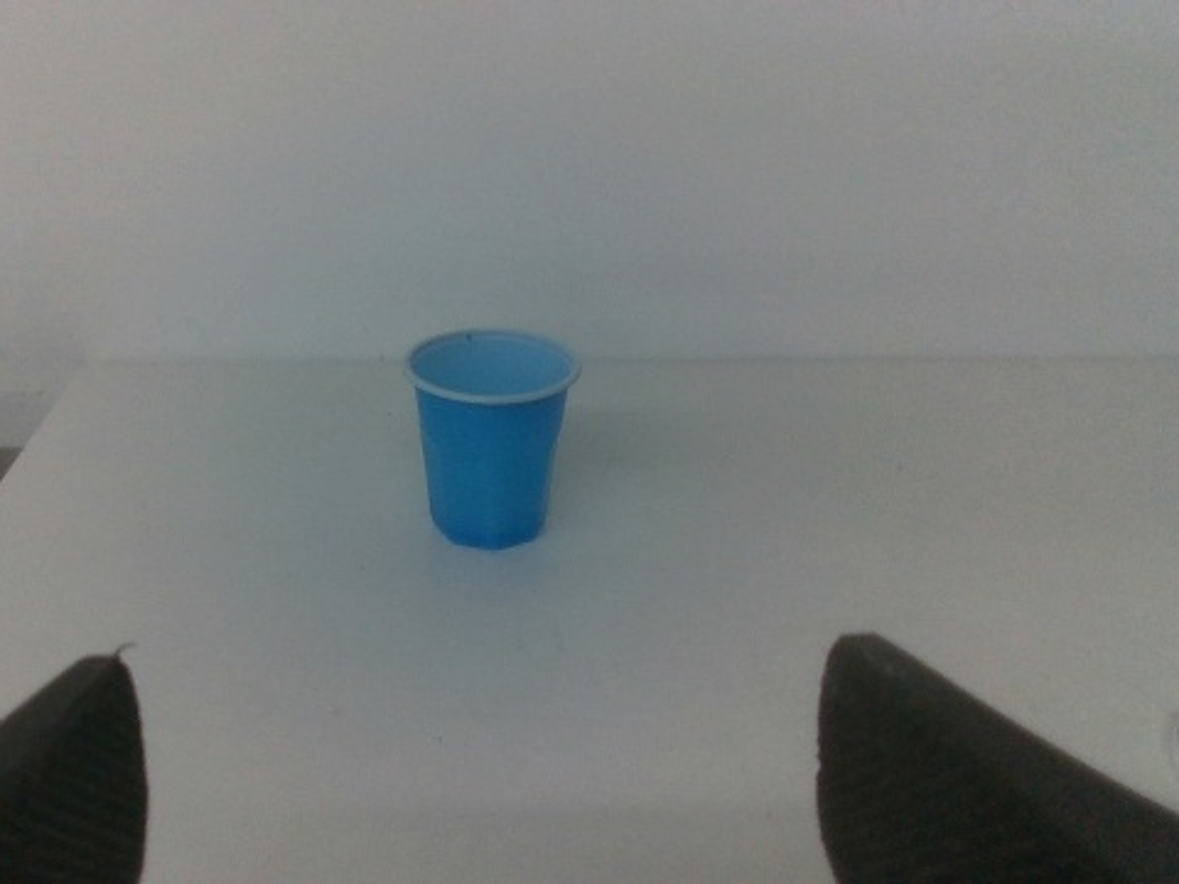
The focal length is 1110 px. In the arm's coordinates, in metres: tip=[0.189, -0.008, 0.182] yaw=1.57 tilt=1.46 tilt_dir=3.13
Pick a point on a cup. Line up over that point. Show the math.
Cup: pixel (492, 438)
Going straight down, the gripper lands: below the image
Error right in the image ≈ 0.020 m
Error up in the image ≈ 0.289 m
Image right, in the arm's axes = (cos(yaw), sin(yaw)) = (cos(1.57), sin(1.57)) = (0.001, 1.000)
Image up, in the arm's axes = (-sin(yaw), cos(yaw)) = (-1.000, 0.001)
Move = error right × image right + error up × image up = 0.020 × (0.001, 1.000) + 0.289 × (-1.000, 0.001) = (-0.289, 0.020) m
Goal = tip + move = (0.189, -0.008) + (-0.289, 0.020) = (-0.100, 0.012) m
Distance to move = √((-0.289)² + 0.020²) = 0.290 m
Lined up before moving (within 0.02 m)? 0.290 ≥ 0.02, so no
